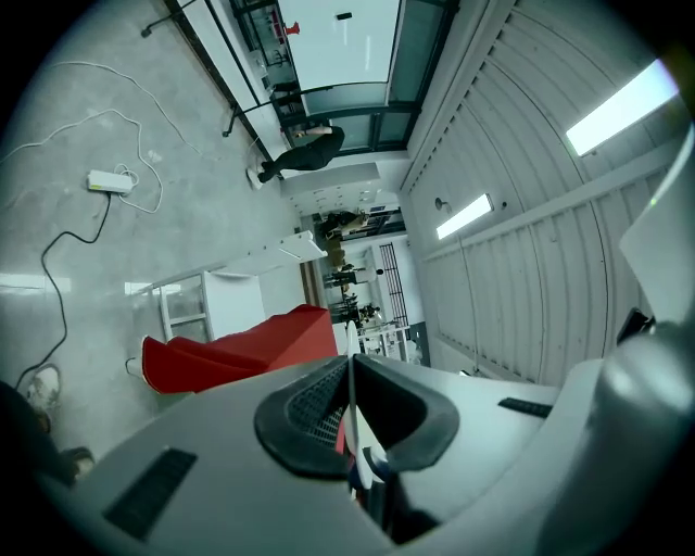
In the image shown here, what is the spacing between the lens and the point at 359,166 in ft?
7.721

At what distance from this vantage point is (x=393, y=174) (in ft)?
8.839

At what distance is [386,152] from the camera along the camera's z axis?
7.652ft

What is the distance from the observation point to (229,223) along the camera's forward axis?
1099 mm

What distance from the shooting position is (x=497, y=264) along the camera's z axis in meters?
1.451

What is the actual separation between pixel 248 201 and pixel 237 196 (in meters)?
0.173

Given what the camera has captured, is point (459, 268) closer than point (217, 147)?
No

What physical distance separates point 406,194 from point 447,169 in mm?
1367

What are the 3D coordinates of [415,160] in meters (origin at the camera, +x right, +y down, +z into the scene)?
(1.157, -1.923, 2.289)

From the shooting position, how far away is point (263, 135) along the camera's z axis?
146.6 cm

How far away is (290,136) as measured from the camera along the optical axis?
1.743 meters

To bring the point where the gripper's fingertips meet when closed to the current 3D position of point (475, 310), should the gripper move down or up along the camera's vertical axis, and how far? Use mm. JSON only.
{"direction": "down", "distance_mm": 447}

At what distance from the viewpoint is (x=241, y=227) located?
4.136 feet

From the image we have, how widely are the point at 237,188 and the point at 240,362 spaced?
1580mm

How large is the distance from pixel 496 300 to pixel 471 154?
5.750 feet

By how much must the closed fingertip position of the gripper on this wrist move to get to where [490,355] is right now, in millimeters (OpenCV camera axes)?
(1906, 1033, 1504)

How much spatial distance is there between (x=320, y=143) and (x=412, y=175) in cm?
201.5

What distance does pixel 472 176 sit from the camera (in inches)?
58.40

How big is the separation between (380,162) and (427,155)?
2.565 feet

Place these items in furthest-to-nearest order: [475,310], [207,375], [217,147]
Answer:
[475,310] > [217,147] > [207,375]

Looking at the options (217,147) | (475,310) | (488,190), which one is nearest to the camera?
(217,147)

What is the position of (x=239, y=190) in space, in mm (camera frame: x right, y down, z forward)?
(-988, -775, 1248)

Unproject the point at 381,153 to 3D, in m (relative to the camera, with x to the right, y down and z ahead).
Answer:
(0.590, -2.029, 2.334)

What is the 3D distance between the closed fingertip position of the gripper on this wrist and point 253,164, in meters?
2.205

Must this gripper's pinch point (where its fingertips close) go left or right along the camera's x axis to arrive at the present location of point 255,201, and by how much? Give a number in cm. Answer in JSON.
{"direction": "left", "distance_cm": 98.7}

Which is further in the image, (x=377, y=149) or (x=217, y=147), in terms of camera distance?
(x=377, y=149)

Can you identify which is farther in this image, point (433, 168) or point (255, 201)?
point (433, 168)
